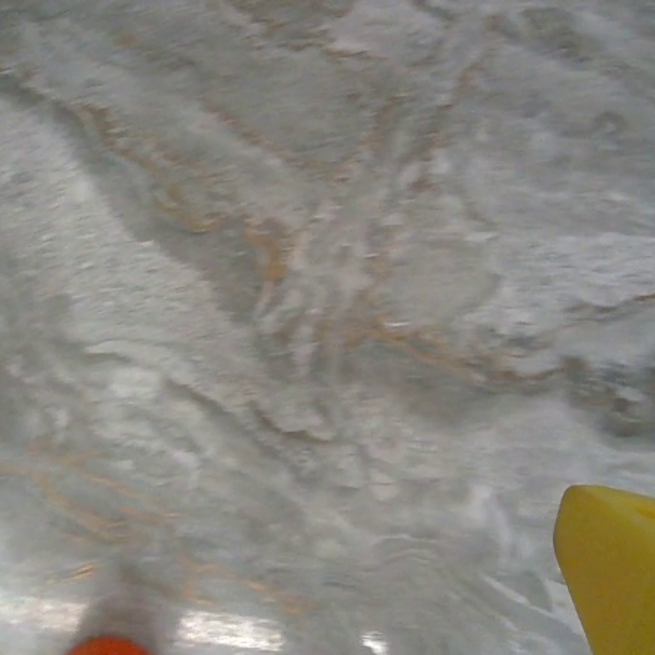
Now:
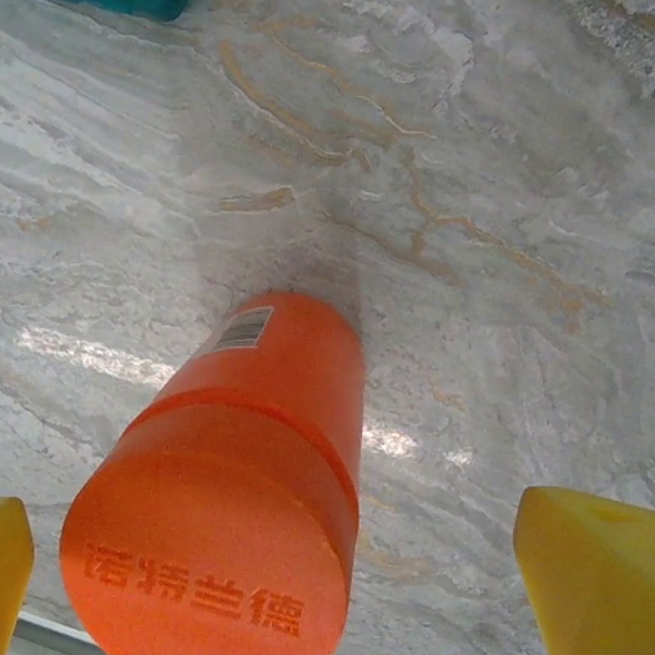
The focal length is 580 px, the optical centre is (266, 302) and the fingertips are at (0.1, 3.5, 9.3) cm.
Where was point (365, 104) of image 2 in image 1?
[138, 500]
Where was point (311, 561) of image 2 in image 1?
out of view
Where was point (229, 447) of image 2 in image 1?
out of view
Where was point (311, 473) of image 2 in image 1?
out of view
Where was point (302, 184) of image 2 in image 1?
[102, 558]
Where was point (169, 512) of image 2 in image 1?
out of view
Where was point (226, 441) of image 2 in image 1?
out of view
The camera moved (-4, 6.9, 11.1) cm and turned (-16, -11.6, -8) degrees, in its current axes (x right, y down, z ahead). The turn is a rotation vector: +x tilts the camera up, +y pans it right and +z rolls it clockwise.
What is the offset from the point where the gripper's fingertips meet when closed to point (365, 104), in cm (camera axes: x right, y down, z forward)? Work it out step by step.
In image 1: (138, 500)
Lens distortion: small
Without the rotation = (138, 500) rotated by (16, 11.6, 8) degrees = (248, 318)
Shift in y = 318 - 104 = 214 px
Pixels from centre = 318 - 302 = 16 px
Depth = (focal length * move down - pixels from centre * move ahead) / shift = (580 * 6.9 - 16 * 11.1) / 214 = (4002 - 177.6) / 214 = 3824.4 / 214 = 17.9 cm
Right of the camera = (x - centre x) * depth / focal length = (365 - 266) * 17.9 / 580 = 3.1 cm
Down from the camera = (y - centre y) * depth / focal length = (104 - 302) * 17.9 / 580 = -6.1 cm
From the fingertips = (right, down, depth) - fingertips = (3.1, -6.1, 17.9) - (0.1, 3.5, 9.3) = (3.0, -9.6, 8.6) cm
Between the fingers? no
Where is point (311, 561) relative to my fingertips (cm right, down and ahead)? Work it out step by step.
In image 1: out of view, so can't triangulate
Depth by eye ≈ 9.0 cm
Right of the camera = (x - centre x) * depth / focal length = (311 - 266) * 9.0 / 580 = 0.7 cm
Down from the camera = (y - centre y) * depth / focal length = (561 - 302) * 9.0 / 580 = 4.0 cm
From the fingertips = (right, down, depth) - fingertips = (0.7, 4.0, 9.0) - (0.1, 3.5, 9.3) = (0.6, 0.5, -0.3) cm
Between the fingers? yes
